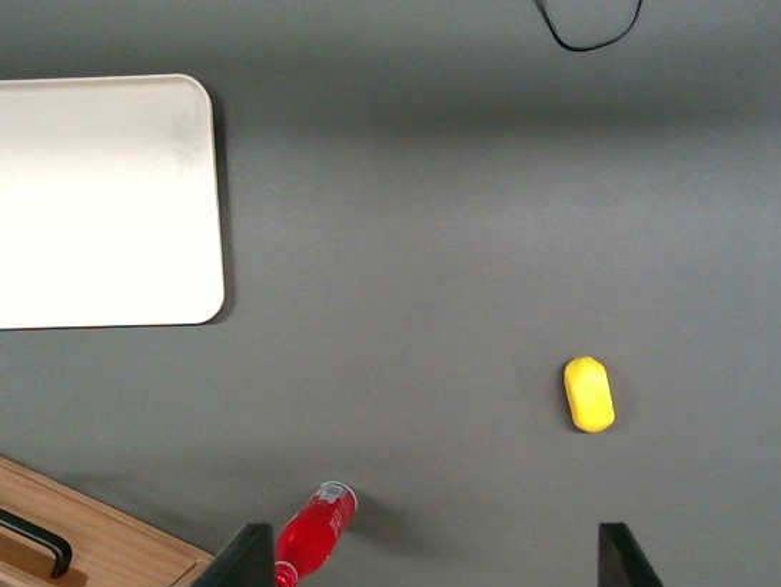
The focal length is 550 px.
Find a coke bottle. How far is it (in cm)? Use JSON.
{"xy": [312, 537], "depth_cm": 51.4}
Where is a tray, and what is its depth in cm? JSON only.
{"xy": [100, 201], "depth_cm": 60.5}
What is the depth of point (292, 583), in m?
0.465
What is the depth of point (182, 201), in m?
0.602
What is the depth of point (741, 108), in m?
0.580
